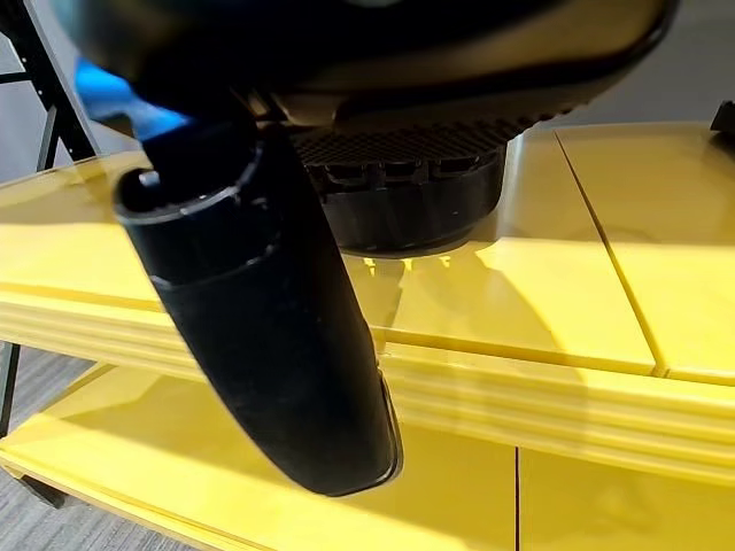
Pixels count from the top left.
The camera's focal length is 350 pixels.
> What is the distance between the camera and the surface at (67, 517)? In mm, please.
706 mm.
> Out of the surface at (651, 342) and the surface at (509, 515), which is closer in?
The surface at (651, 342).
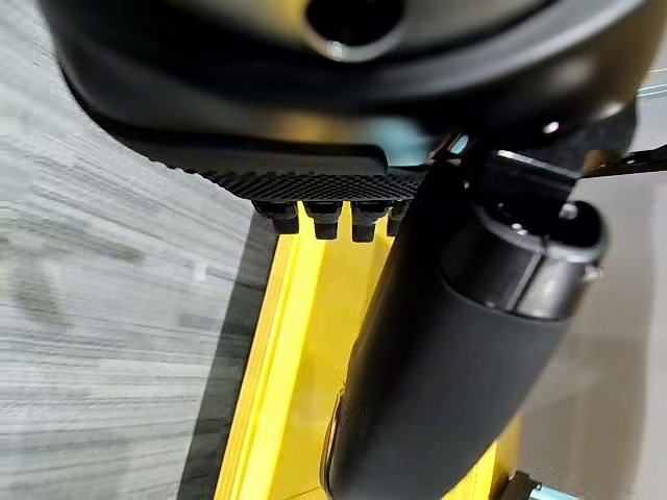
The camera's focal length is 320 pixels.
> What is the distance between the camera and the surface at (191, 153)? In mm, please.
64 mm.
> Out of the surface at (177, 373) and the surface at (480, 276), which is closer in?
The surface at (480, 276).
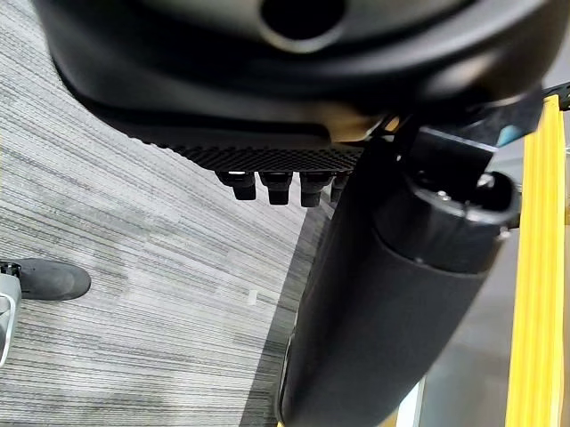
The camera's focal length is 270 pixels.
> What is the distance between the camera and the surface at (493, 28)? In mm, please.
41 mm.
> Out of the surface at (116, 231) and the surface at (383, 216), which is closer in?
The surface at (383, 216).
